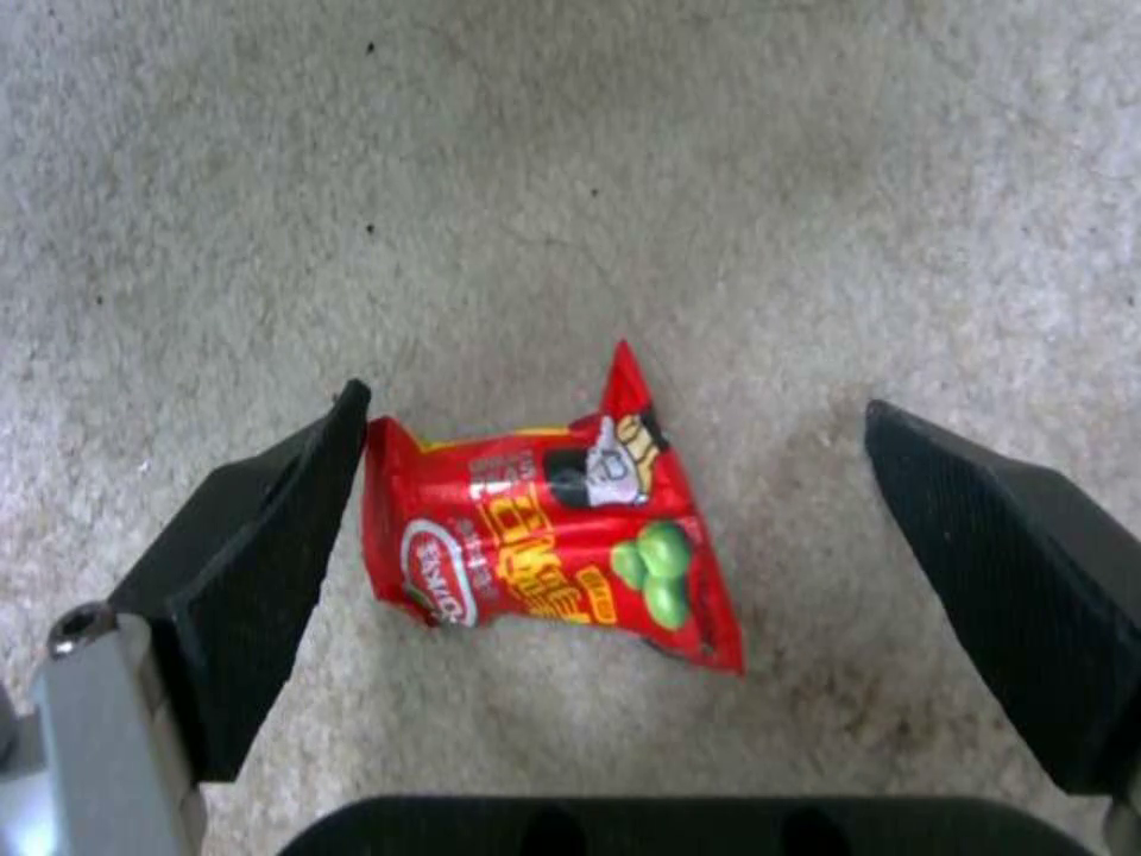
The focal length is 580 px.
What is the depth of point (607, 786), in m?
0.129
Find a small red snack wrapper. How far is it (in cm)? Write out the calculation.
Pixel: (549, 532)
Opposite edges: (385, 601), (696, 503)
Apparent size = √((696 - 385)² + (601 - 503)²) = 326 px
Actual size ≈ 7.3 cm
Distance = focal length · actual size / apparent size = 580 · 7.3 / 326 = 13.0 cm
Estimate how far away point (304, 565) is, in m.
0.097
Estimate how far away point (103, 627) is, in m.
0.067
